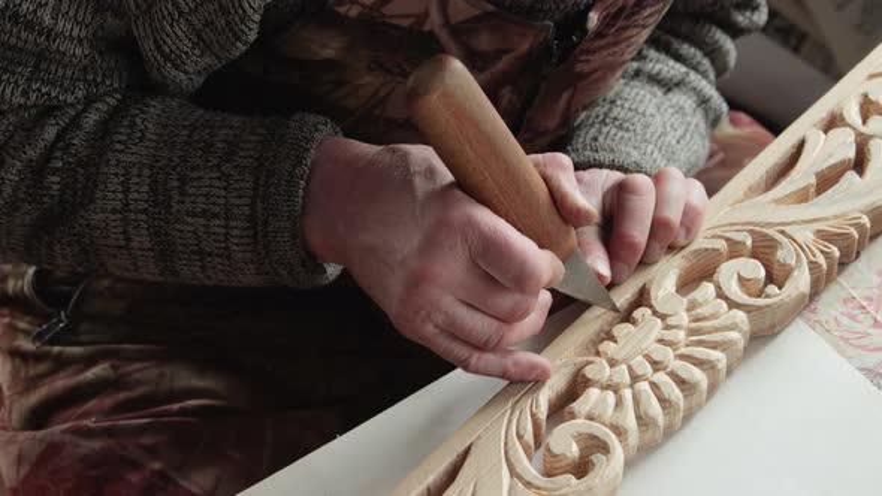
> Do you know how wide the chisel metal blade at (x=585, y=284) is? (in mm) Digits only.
17
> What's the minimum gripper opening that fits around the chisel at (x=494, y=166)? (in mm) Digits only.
35
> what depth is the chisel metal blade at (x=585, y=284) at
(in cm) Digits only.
80.1
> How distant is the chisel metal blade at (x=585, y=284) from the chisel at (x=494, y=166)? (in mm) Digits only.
99
